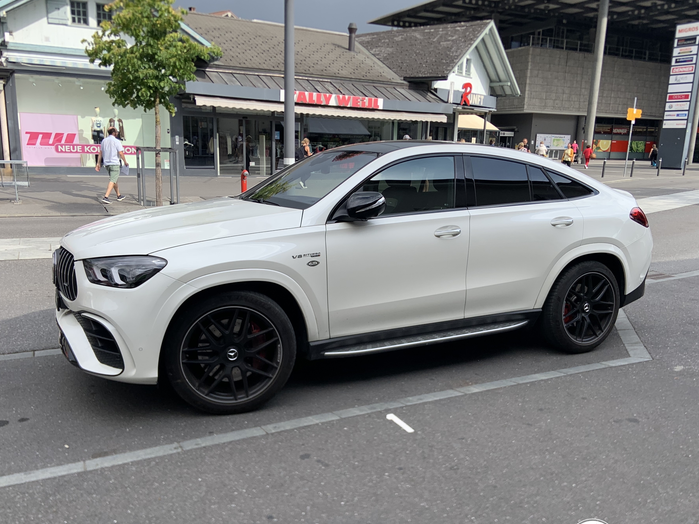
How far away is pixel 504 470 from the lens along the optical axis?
3.21 metres

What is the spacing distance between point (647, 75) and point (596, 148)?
29.3ft

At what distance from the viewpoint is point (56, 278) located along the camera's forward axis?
407 cm

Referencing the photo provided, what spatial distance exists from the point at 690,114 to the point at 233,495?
4253 cm

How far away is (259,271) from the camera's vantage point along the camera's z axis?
12.1 ft

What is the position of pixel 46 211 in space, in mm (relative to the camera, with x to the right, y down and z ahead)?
(-6857, -1148, 14036)

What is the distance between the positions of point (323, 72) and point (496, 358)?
24440 millimetres

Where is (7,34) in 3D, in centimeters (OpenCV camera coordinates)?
(-1195, -796, 2182)

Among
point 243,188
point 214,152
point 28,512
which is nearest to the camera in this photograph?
point 28,512

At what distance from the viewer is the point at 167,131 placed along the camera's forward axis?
24.7 meters

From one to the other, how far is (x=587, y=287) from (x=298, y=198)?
249cm

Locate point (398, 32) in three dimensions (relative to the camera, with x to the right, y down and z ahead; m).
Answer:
(2.74, -12.86, 34.69)

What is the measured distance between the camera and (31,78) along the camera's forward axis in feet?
73.9

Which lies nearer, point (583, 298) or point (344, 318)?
point (344, 318)

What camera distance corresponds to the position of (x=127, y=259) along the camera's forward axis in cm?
353

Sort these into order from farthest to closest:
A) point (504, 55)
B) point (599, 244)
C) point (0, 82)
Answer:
point (504, 55), point (0, 82), point (599, 244)

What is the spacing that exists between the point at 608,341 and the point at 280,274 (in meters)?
3.30

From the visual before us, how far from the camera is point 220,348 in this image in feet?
12.1

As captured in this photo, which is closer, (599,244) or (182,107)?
(599,244)

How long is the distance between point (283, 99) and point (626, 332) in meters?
20.9

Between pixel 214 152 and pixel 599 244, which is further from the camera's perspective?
pixel 214 152

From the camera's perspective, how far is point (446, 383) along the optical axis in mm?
4421

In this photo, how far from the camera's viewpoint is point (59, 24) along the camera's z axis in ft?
74.1
